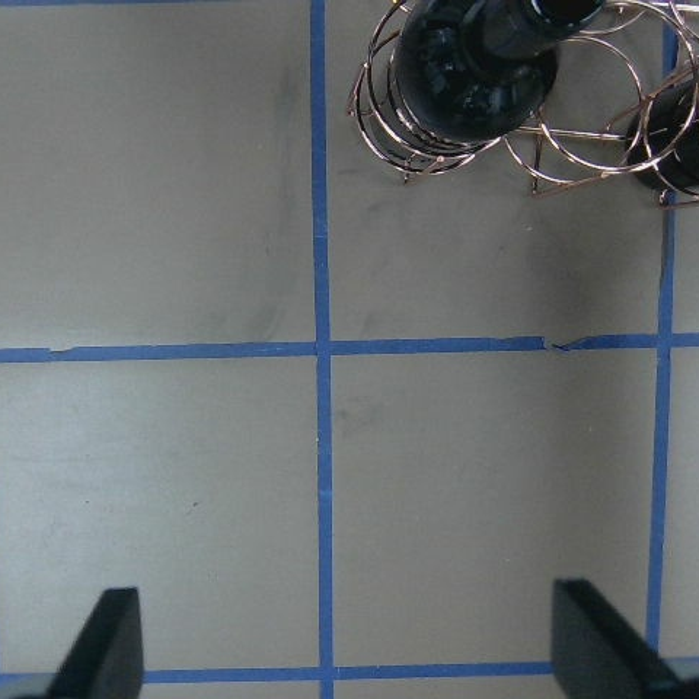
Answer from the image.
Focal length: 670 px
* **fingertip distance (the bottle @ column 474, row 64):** 8.5 inches
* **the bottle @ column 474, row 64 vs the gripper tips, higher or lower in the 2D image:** higher
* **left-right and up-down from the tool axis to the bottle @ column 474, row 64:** right by 2.4 inches / up by 6.4 inches
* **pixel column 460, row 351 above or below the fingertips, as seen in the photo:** above
